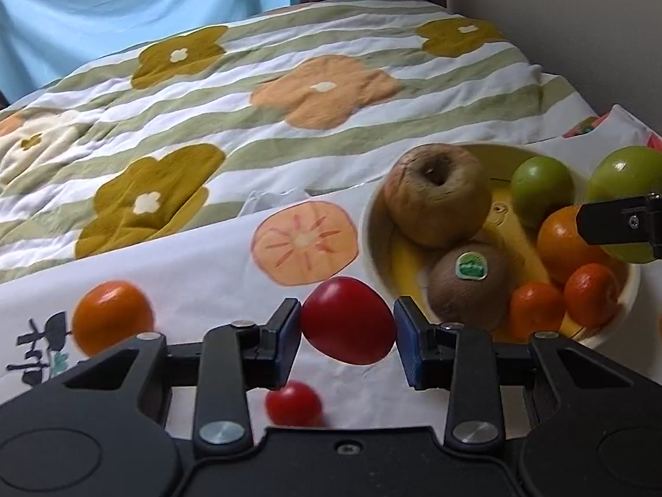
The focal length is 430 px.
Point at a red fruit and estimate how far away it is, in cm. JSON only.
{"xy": [349, 321], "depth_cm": 13.8}
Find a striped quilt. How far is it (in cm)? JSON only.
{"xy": [241, 100], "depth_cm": 84.8}
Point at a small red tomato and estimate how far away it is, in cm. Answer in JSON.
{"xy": [294, 403], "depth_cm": 22.0}
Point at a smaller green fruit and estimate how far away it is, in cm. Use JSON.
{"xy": [542, 184], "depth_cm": 29.1}
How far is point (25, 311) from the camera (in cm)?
29.6
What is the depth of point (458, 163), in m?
0.28
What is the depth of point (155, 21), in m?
1.33
